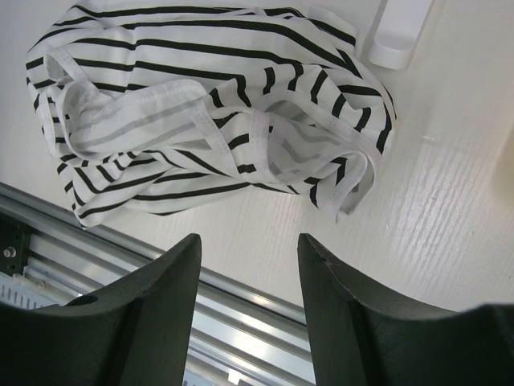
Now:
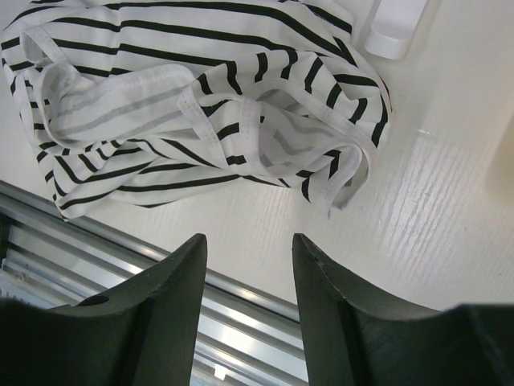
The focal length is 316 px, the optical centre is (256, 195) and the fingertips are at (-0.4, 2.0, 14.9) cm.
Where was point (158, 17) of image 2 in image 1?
[171, 35]
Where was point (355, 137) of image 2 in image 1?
[360, 145]
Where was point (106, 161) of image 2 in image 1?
[122, 171]
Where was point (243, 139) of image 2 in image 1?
[253, 149]
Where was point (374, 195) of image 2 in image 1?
[381, 201]
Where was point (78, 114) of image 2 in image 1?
[96, 128]
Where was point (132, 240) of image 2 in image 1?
[147, 247]
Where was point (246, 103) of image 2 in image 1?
[256, 114]
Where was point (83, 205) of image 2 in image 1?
[101, 214]
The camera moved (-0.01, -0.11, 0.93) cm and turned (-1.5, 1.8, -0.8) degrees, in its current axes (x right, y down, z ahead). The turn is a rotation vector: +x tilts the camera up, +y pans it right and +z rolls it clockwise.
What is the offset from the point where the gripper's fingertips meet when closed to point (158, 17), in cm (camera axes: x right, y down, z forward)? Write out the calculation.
In image 1: (171, 35)
Lens distortion: small
Corrected for the turn = (171, 35) rotated by (1.5, -1.8, 0.8) degrees = (161, 22)
Disparity in y = 22 - 17 = 5 px, too small to triangulate
Estimated depth ≈ 22.9 cm
Right of the camera ≈ -7.2 cm
Down from the camera ≈ -13.1 cm
Offset = (right, down, depth) - fingertips = (-7.2, -13.1, 22.9) - (-0.4, 2.0, 14.9) = (-6.8, -15.1, 8.0) cm
Would closing now pinch that exact spot? no
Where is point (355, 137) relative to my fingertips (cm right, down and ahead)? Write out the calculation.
In image 1: (360, 145)
Lens distortion: small
Corrected for the turn = (360, 145) rotated by (1.5, -1.8, 0.8) degrees = (350, 138)
Disparity in x = 350 - 355 = -5 px, too small to triangulate
Estimated depth ≈ 20.5 cm
Right of the camera = (x - centre x) * depth / focal length = (355 - 256) * 20.5 / 316 = 6.4 cm
Down from the camera = (y - centre y) * depth / focal length = (137 - 195) * 20.5 / 316 = -3.8 cm
Offset = (right, down, depth) - fingertips = (6.4, -3.8, 20.5) - (-0.4, 2.0, 14.9) = (6.8, -5.8, 5.6) cm
Would closing now pinch that exact spot? no
